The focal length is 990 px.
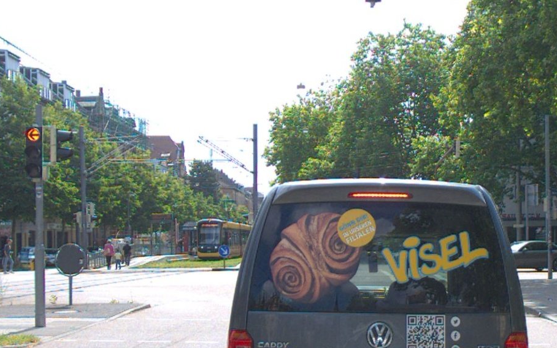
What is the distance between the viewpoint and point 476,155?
235 feet

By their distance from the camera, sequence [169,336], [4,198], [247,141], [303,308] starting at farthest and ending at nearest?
1. [4,198]
2. [247,141]
3. [169,336]
4. [303,308]

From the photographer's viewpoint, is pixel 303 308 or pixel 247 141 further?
pixel 247 141

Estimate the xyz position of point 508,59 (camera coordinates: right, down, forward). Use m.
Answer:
(8.45, -4.03, 36.13)

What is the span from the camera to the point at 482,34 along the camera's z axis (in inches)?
1553

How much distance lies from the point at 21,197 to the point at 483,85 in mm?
47586

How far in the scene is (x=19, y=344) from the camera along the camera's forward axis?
13.4 m

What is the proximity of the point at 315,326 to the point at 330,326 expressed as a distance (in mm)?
77

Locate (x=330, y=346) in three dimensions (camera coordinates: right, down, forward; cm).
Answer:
(26, 83, 493)

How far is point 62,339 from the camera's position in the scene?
14.6 m

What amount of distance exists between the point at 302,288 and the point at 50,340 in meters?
10.5

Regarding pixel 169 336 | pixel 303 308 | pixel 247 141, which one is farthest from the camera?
pixel 247 141

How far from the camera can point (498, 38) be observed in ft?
111

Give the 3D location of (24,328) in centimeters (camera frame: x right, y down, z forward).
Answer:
(-417, 244, 1671)

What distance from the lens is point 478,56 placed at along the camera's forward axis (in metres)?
36.9

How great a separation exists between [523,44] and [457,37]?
5.79m

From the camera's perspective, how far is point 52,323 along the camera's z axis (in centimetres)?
1738

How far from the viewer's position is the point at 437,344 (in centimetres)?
489

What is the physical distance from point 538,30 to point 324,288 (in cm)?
2791

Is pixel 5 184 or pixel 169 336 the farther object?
pixel 5 184

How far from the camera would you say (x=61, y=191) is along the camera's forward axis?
77917 millimetres

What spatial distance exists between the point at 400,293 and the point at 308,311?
244 centimetres

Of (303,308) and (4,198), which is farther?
(4,198)
